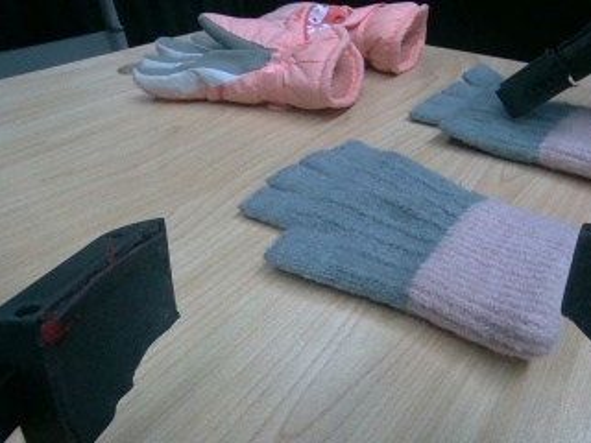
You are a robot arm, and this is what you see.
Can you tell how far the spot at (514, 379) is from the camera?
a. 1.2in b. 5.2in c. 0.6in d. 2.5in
b
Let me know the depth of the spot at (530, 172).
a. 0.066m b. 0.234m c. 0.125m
b
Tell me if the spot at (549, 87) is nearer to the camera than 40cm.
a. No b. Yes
b
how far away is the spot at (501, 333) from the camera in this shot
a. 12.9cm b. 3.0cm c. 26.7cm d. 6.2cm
a
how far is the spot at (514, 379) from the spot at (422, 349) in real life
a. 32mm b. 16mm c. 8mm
a
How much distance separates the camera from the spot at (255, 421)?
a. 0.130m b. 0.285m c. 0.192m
a
